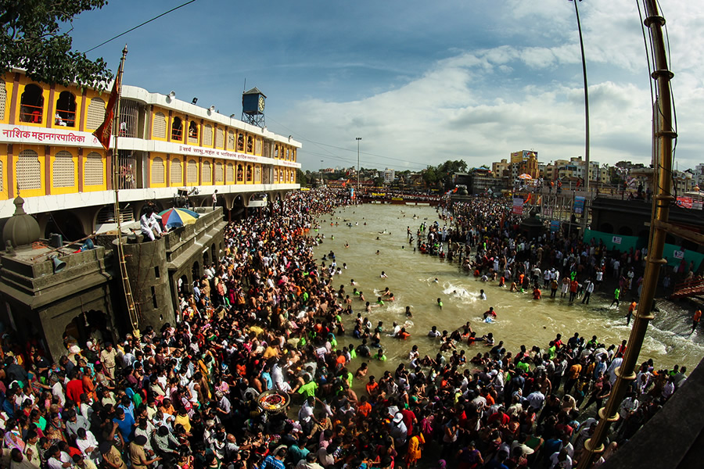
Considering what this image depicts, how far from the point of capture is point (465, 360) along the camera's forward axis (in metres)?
11.7

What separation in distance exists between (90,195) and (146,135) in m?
4.63

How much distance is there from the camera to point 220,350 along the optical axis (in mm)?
10094

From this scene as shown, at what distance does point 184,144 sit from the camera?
72.5 ft

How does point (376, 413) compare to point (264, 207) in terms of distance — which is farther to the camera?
point (264, 207)

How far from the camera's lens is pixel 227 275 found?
1645 centimetres

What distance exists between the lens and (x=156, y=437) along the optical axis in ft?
21.4

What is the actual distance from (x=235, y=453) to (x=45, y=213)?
1401 centimetres

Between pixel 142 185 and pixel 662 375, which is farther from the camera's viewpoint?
pixel 142 185

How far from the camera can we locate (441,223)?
168ft

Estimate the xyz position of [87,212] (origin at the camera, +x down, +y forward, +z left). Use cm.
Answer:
(-102, 1698, 1211)

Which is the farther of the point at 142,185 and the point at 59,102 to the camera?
the point at 142,185

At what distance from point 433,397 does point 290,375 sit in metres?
3.84

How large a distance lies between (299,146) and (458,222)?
852 inches

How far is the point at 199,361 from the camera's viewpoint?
29.4 feet

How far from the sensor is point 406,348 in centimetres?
1351

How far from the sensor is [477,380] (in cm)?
977

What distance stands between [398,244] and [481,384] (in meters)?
25.6

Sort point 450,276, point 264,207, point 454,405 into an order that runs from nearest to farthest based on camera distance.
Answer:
point 454,405, point 450,276, point 264,207

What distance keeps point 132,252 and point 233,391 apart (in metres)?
4.89

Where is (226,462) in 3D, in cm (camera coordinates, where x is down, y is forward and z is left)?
(400, 651, 220)

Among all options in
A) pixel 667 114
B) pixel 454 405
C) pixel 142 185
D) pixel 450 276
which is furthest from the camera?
pixel 450 276

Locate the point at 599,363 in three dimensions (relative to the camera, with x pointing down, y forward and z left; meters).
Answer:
(3.57, 10.24, -6.83)
